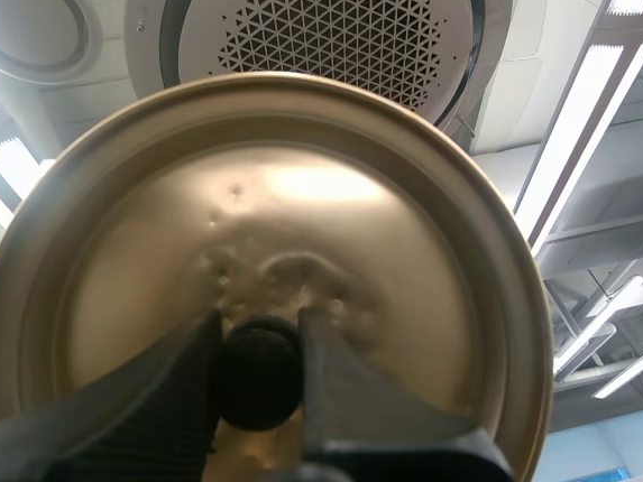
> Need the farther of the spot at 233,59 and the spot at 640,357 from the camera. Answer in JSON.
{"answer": "spot at 640,357"}
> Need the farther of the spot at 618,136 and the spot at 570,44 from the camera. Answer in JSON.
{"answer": "spot at 618,136"}
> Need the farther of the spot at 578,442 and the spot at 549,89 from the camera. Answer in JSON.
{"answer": "spot at 578,442"}
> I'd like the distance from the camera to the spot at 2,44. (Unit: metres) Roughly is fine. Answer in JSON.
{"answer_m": 1.1}
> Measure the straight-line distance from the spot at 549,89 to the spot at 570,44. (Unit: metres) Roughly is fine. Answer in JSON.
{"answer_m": 0.3}
